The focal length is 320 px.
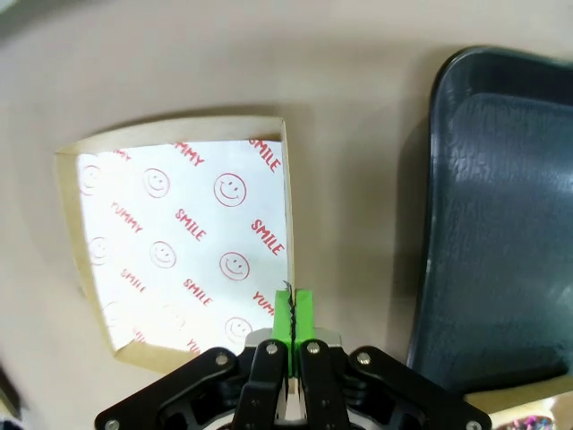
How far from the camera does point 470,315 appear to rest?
168 mm

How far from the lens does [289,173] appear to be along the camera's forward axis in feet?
0.526

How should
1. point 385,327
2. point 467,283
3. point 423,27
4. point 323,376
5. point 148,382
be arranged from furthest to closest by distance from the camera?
point 148,382 > point 385,327 > point 467,283 > point 423,27 > point 323,376

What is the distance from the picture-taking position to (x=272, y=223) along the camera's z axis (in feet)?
0.547

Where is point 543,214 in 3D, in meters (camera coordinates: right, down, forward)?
(0.145, -0.005, 0.143)

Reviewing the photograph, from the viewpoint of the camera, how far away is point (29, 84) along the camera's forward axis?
0.161 meters

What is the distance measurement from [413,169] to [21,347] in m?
0.413

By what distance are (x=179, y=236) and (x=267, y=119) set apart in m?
0.081

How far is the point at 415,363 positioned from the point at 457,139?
13.5 centimetres

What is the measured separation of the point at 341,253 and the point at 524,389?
18.6 centimetres

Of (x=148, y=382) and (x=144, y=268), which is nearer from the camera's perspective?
(x=144, y=268)

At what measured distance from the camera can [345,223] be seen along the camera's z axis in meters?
0.166

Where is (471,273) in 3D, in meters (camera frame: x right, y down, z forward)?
(0.103, 0.028, 0.160)

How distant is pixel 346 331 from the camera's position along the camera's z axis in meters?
0.188

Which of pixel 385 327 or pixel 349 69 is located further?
pixel 385 327

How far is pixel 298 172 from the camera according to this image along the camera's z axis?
16.0cm

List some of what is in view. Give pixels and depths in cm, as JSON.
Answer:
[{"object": "empty box", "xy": [179, 243], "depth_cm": 17.7}]

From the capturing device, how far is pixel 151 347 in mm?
213
